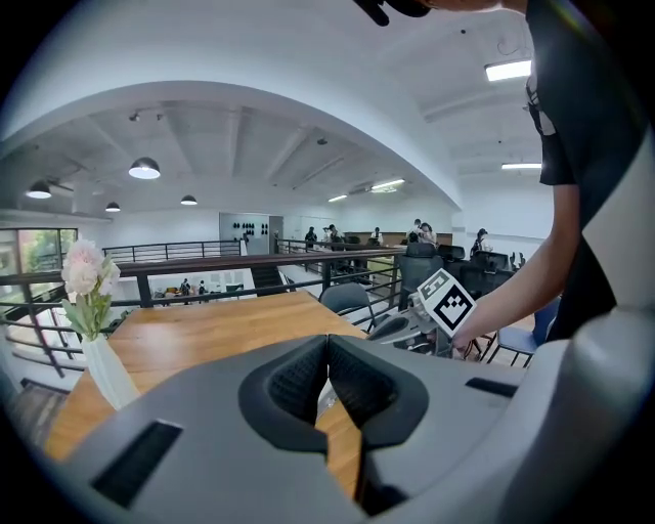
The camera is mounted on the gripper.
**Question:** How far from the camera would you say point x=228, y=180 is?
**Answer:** 508.7 cm

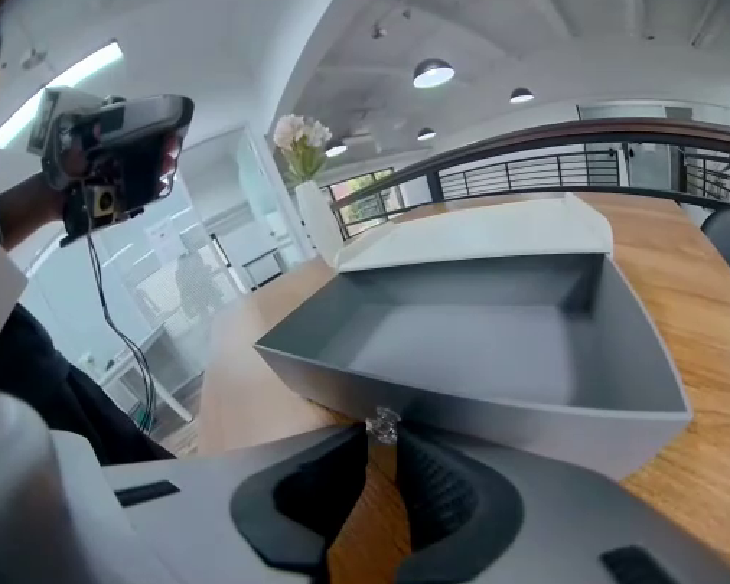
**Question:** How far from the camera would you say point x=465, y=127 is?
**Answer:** 496.3 cm

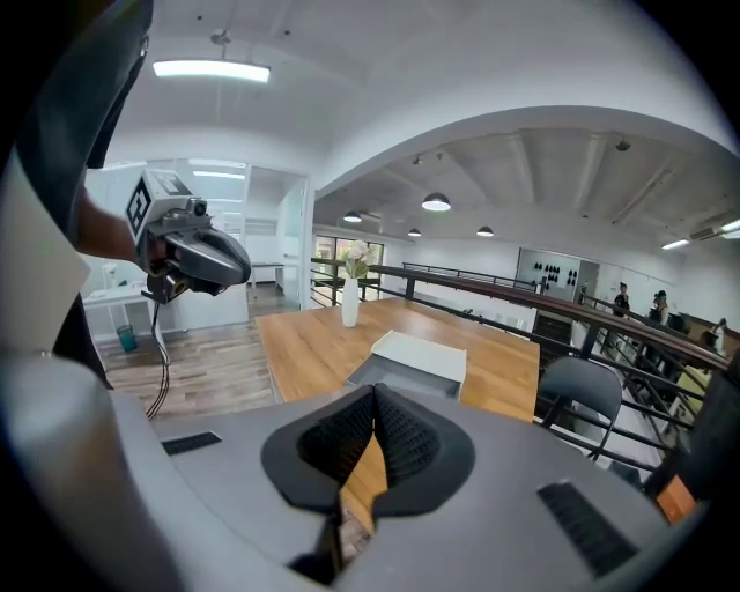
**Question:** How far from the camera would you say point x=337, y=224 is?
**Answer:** 546.8 cm

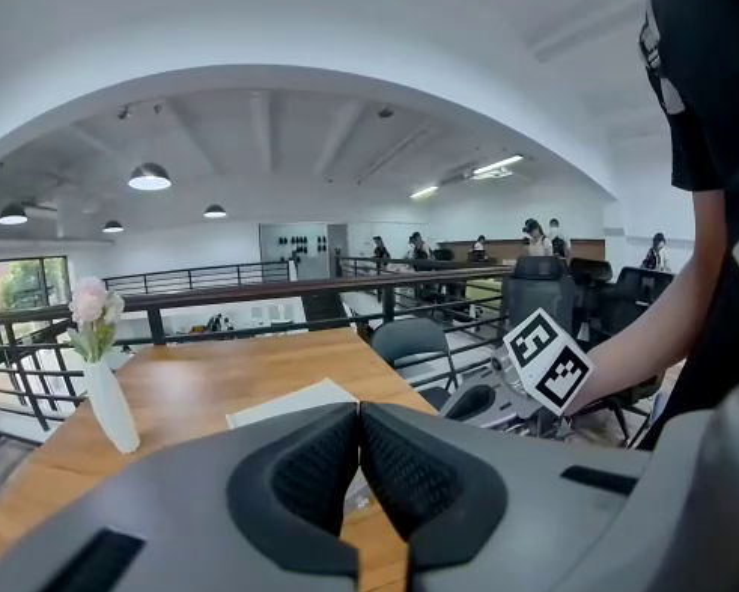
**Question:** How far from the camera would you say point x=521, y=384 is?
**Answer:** 21.8 cm

